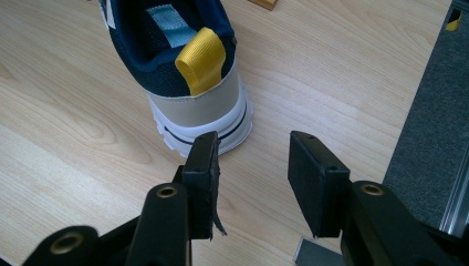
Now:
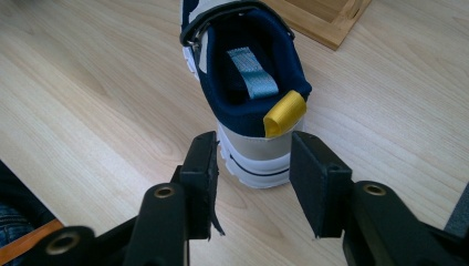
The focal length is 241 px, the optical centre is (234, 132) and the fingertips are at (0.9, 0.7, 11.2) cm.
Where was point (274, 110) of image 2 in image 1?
[184, 50]
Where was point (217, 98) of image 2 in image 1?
[132, 56]
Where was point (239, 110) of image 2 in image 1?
[153, 63]
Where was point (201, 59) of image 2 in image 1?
[108, 12]
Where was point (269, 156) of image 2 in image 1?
[204, 120]
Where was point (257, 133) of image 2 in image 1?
[180, 91]
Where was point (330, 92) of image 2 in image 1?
[269, 53]
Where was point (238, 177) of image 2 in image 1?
[178, 151]
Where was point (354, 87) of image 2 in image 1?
[293, 45]
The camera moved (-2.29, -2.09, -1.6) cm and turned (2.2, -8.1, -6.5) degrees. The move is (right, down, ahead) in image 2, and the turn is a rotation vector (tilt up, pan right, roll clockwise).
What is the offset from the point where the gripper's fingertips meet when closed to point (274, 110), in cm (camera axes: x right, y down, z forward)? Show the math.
Match in image 1: (184, 50)
Lens distortion: small
With the camera's turn undone = (184, 50) rotated by (-2.2, 8.1, 6.5) degrees = (228, 58)
Disparity in y = 58 − 110 = -52 px
Pixels from centre = 58 − 132 = -74 px
Depth = (focal length × move down − pixels from centre × move ahead) ÷ disparity = (241 × (-2.09) − (-74) × (-1.6)) ÷ (-52) = (-503.69 − 118.4) ÷ (-52) = -622.09 ÷ (-52) = 12.0 cm
Right of the camera = (x − centre x) × depth ÷ focal length = (274 − 234) × 12.0 ÷ 241 = 2.0 cm
Down from the camera = (y − centre y) × depth ÷ focal length = (110 − 132) × 12.0 ÷ 241 = -1.1 cm
From the fingertips = (right, down, depth) − fingertips = (2.0, -1.1, 12.0) − (0.9, 0.7, 11.2) = (1.1, -1.8, 0.8) cm
Between the fingers? maybe
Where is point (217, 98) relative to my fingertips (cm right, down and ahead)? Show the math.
Match in image 1: (132, 56)
Lens distortion: small
With the camera's turn undone = (132, 56) rotated by (-2.2, 8.1, 6.5) degrees = (179, 61)
Disparity in x = 179 − 217 = -38 px
Pixels from centre = 179 − 234 = -55 px
Depth = (focal length × move right − pixels from centre × move ahead) ÷ disparity = (241 × (-2.29) − (-55) × (-1.6)) ÷ (-38) = (-551.89 − 88) ÷ (-38) = -639.89 ÷ (-38) = 16.8 cm
Right of the camera = (x − centre x) × depth ÷ focal length = (217 − 234) × 16.8 ÷ 241 = -1.2 cm
Down from the camera = (y − centre y) × depth ÷ focal length = (98 − 132) × 16.8 ÷ 241 = -2.4 cm
From the fingertips = (right, down, depth) − fingertips = (-1.2, -2.4, 16.8) − (0.9, 0.7, 11.2) = (-2.1, -3.1, 5.6) cm
Between the fingers? no
